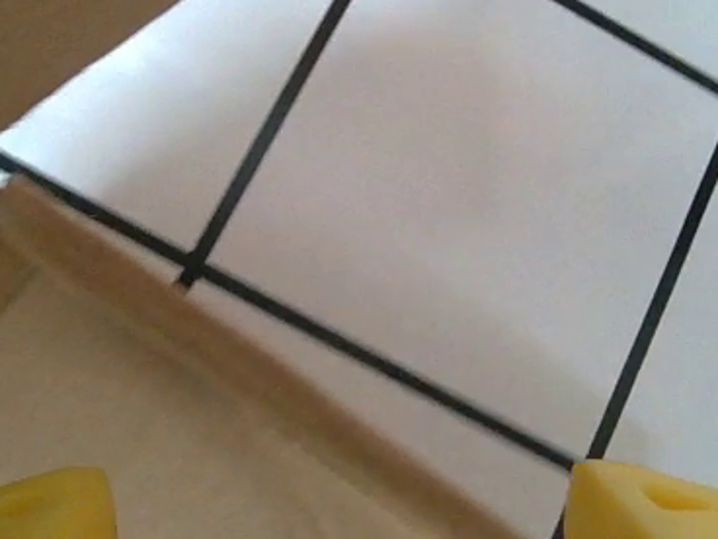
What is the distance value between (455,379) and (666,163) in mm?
75

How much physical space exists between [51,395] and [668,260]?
14.3 centimetres

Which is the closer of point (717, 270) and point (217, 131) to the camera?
point (217, 131)

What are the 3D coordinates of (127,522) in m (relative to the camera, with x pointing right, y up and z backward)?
(-0.048, -0.052, -0.159)

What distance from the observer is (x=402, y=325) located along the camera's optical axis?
173 millimetres

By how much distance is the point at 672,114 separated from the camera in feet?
0.625

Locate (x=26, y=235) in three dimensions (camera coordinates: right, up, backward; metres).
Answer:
(-0.068, 0.007, -0.154)

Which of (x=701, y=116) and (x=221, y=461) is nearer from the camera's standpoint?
(x=221, y=461)

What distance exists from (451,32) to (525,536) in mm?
116

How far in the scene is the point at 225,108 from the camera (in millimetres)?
170

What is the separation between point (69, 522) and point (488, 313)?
0.115 metres

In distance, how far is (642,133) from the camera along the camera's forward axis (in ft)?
0.619

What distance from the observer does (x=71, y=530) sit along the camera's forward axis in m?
0.081

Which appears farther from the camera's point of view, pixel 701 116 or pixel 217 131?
pixel 701 116

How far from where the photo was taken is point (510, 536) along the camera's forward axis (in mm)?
174

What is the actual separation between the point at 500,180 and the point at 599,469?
0.102m

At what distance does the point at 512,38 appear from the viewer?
184mm

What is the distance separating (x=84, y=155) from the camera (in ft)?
0.535

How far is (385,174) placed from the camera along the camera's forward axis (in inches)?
6.91

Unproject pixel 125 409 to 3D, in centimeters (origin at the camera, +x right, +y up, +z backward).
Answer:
(-4.9, -2.9, -16.1)
